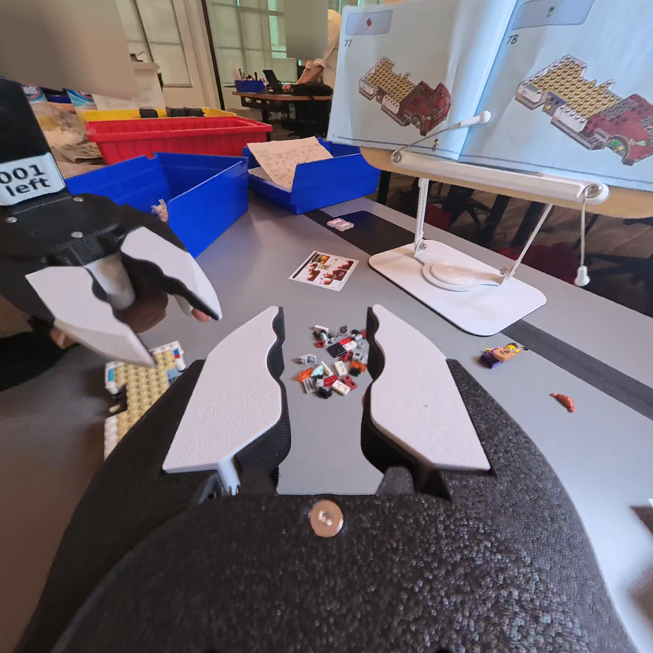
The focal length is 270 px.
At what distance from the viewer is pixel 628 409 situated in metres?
0.26

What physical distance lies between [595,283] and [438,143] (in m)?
2.10

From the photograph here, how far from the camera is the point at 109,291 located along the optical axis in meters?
0.20

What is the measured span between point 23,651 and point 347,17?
1.593ft

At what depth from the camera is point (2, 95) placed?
0.455 ft

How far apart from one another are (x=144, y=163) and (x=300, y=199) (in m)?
0.32

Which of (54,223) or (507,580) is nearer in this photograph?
(507,580)

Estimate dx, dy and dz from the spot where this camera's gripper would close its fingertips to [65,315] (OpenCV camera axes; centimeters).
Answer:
(-14.4, 0.2, 0.7)

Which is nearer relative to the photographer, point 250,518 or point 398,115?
point 250,518

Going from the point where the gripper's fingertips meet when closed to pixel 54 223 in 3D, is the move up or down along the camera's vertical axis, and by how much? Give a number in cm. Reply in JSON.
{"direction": "up", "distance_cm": 5.9}

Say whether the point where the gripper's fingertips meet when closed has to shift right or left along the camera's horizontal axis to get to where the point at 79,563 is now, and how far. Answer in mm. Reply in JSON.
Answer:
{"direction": "left", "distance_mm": 42}

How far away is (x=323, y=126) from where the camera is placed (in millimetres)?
3218

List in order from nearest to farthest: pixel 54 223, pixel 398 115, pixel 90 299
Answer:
pixel 90 299 → pixel 54 223 → pixel 398 115

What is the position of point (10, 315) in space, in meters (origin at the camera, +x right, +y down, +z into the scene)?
(-0.300, -0.010, 0.260)

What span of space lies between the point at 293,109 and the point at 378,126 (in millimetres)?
3816

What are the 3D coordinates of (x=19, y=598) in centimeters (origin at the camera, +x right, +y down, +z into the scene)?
(-17.7, 15.7, 15.9)

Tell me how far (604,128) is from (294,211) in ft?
1.60

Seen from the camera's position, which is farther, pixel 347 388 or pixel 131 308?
pixel 347 388

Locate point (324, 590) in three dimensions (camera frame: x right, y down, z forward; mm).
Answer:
(0, 40, 41)

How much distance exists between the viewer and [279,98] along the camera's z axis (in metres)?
2.79

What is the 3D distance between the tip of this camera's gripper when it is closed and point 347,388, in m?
0.14

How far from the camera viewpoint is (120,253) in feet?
0.65

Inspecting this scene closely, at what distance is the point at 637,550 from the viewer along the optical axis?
0.18m

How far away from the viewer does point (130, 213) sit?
0.20m

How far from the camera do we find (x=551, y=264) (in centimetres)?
150.0

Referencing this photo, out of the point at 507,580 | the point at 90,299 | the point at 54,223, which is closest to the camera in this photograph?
the point at 507,580

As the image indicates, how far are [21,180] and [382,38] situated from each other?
0.36 metres
